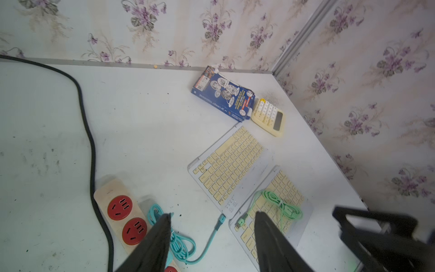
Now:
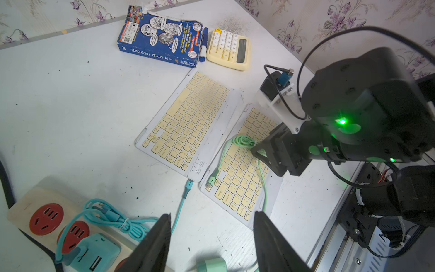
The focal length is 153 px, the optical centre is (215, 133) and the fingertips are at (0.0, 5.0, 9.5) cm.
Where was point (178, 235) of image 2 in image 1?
[206, 262]
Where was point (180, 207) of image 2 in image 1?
[211, 237]
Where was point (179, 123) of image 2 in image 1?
[222, 163]
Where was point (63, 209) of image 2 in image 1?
[132, 204]
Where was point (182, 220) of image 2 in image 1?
[211, 250]
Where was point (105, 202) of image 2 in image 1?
[161, 210]
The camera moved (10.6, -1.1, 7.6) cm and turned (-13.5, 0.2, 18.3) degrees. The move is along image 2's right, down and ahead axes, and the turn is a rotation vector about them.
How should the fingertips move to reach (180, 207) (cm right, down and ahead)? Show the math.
Same point in image 1: (211, 237)
Lens distortion: small
With the camera's turn undone = (211, 237) rotated by (13.5, -0.2, -18.3) degrees = (235, 188)
Shift in x = 235 - 180 = 55 px
Pixels from centre = 235 - 215 = 20 px
Depth = (focal length * move right - pixels from centre * move ahead) / shift = (153 * 10.6 - 20 * 7.6) / 55 = (1621.8 - 152) / 55 = 1469.8 / 55 = 26.7 cm
Right of the camera: about -6.1 cm
Down from the camera: about 12.0 cm
From the fingertips = (right, down, depth) - fingertips = (-6.1, 12.0, 26.7) - (0.0, 5.0, 9.5) = (-6.1, 7.0, 17.2) cm
Is that point where the fingertips would close? no
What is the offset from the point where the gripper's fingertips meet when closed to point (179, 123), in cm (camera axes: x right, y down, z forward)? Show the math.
Same point in image 1: (222, 163)
Lens distortion: small
With the camera's turn undone = (222, 163) rotated by (13.5, -0.2, -18.3) degrees = (225, 124)
Shift in x = 225 - 179 = 46 px
Pixels from centre = 225 - 215 = 10 px
Depth = (focal length * move right - pixels from centre * move ahead) / shift = (153 * 10.6 - 10 * 7.6) / 46 = (1621.8 - 76) / 46 = 1545.8 / 46 = 33.6 cm
Right of the camera = (x - centre x) * depth / focal length = (179 - 215) * 33.6 / 153 = -7.9 cm
Down from the camera = (y - centre y) * depth / focal length = (123 - 133) * 33.6 / 153 = -2.2 cm
From the fingertips = (right, down, depth) - fingertips = (-7.9, -2.2, 33.6) - (0.0, 5.0, 9.5) = (-7.9, -7.2, 24.1) cm
Is that point where the fingertips would close? no
